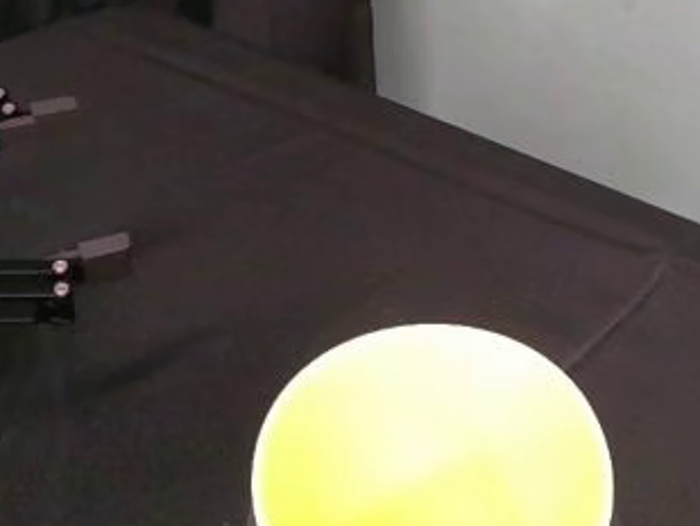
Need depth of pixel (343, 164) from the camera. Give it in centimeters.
Around 57.0 cm.
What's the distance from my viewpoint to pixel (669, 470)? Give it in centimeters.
Maybe 36.0 cm.
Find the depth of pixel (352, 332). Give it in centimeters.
Depth: 44.2 cm.
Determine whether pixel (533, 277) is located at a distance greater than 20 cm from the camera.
Yes
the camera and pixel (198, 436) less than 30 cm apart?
No
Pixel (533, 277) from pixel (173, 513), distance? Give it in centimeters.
Approximately 21.6 cm.
